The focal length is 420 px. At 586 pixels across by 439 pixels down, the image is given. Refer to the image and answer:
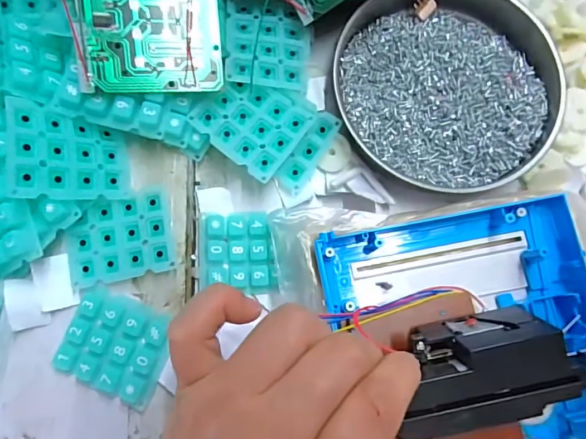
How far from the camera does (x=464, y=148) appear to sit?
0.264 metres

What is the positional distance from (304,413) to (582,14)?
0.294 metres

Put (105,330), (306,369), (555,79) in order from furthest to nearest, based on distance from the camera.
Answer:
1. (555,79)
2. (105,330)
3. (306,369)

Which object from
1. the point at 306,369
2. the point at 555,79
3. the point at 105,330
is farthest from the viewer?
the point at 555,79

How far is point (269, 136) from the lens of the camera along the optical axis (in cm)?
25.1

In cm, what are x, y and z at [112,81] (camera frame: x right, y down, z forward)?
(-9.6, -7.3, 22.3)

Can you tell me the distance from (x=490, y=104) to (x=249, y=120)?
149 millimetres

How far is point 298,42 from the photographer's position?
259 mm

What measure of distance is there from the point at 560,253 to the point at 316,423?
0.164 meters

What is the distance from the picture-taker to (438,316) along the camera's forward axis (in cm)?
21.6

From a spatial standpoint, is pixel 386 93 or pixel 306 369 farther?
pixel 386 93

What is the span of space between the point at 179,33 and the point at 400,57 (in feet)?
0.451

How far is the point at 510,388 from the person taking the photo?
0.178m

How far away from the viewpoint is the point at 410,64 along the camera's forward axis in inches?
10.74

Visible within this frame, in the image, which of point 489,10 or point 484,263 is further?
point 489,10

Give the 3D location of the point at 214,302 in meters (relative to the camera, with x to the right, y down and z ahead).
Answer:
(-0.029, 0.031, 0.157)

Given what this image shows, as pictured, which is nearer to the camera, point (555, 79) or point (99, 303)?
point (99, 303)

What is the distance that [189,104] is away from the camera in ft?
0.791

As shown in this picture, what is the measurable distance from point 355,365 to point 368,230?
9.3cm

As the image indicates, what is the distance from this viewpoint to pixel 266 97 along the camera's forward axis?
256mm

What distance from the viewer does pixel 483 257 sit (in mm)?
231

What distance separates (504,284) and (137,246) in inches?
7.95

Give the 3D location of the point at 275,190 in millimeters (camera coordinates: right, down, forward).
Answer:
(-11, -18, 266)
